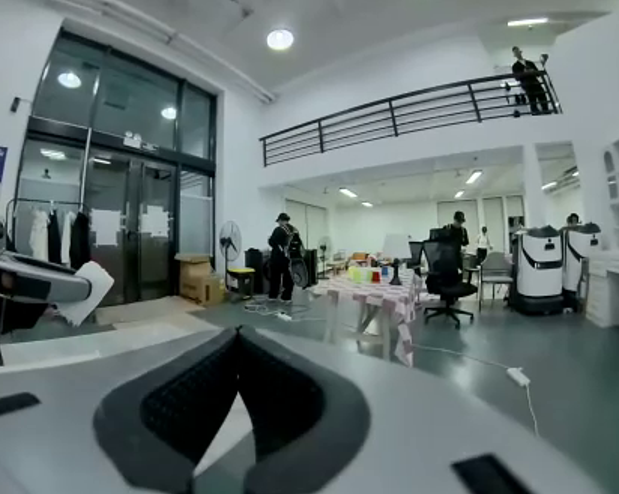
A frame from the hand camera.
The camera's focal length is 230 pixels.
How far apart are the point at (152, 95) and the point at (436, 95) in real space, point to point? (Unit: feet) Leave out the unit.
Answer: 16.6
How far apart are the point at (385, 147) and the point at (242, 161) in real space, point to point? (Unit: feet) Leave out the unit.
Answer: 9.4
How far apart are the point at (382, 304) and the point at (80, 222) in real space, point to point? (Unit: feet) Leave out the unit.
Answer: 10.1
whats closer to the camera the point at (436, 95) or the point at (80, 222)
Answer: point at (80, 222)
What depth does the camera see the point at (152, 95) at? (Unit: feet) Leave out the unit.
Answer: 9.1
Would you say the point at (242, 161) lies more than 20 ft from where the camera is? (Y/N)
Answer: N
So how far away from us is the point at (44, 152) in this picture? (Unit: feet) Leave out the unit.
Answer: 4.7
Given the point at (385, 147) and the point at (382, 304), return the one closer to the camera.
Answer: point at (382, 304)
